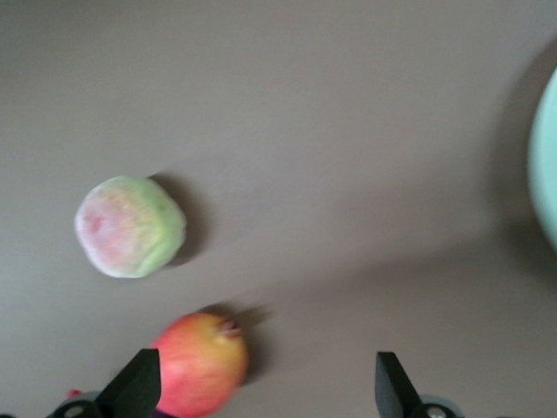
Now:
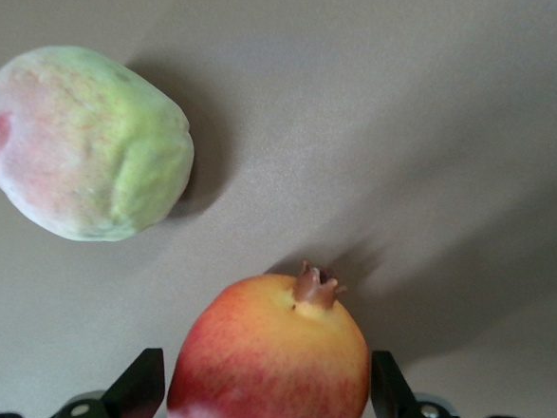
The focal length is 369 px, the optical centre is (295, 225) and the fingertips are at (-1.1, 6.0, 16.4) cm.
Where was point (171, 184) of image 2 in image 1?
[169, 259]
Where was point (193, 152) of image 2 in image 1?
[183, 240]
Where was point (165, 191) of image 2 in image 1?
[165, 261]
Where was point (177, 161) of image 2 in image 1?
[175, 249]
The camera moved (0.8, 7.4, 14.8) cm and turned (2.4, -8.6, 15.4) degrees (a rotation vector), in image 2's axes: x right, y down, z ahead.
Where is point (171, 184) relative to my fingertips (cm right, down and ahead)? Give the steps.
Same point in image 1: (169, 259)
Lens distortion: small
Without the rotation = (169, 259) rotated by (-2.4, 8.6, -15.4) degrees = (242, 297)
Shift in y = 297 - 184 = 113 px
Pixels from centre = 297 - 225 = 72 px
Depth = (focal length × move down - pixels from centre × move ahead) / shift = (369 × 7.4 - 72 × 14.8) / 113 = (2730.6 - 1065.6) / 113 = 1665 / 113 = 14.7 cm
Right of the camera = (x - centre x) × depth / focal length = (171 - 295) × 14.7 / 369 = -4.9 cm
Down from the camera = (y - centre y) × depth / focal length = (184 - 225) × 14.7 / 369 = -1.6 cm
Offset = (right, down, depth) - fingertips = (-4.9, -1.6, 14.7) - (-1.1, 6.0, 16.4) = (-3.8, -7.6, -1.7) cm
Would the fingertips close on that exact spot? no
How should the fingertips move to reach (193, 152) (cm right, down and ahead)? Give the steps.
Same point in image 1: (183, 240)
Lens distortion: small
Without the rotation = (183, 240) rotated by (-2.4, 8.6, -15.4) degrees = (250, 276)
Shift in y = 276 - 152 = 124 px
Pixels from centre = 276 - 225 = 51 px
Depth = (focal length × move down - pixels from centre × move ahead) / shift = (369 × 7.4 - 51 × 14.8) / 124 = (2730.6 - 754.8) / 124 = 1975.8 / 124 = 15.9 cm
Right of the camera = (x - centre x) × depth / focal length = (193 - 295) × 15.9 / 369 = -4.4 cm
Down from the camera = (y - centre y) × depth / focal length = (152 - 225) × 15.9 / 369 = -3.1 cm
Offset = (right, down, depth) - fingertips = (-4.4, -3.1, 15.9) - (-1.1, 6.0, 16.4) = (-3.3, -9.1, -0.5) cm
Would the fingertips close on that exact spot? no
